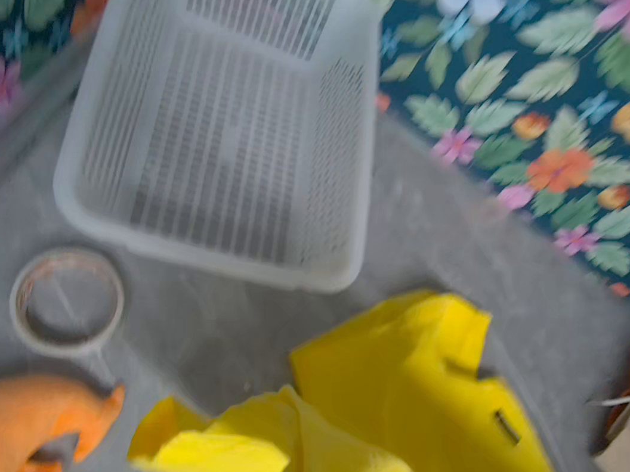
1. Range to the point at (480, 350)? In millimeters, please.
521 mm.
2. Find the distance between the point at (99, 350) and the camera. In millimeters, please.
Somewhere near 357 mm.
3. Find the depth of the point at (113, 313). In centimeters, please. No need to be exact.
The point at (113, 313) sits about 36 cm away.
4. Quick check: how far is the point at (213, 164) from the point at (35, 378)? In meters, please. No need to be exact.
~0.27 m
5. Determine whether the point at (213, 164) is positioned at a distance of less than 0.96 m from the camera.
yep
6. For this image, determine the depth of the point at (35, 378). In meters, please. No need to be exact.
About 0.31 m.
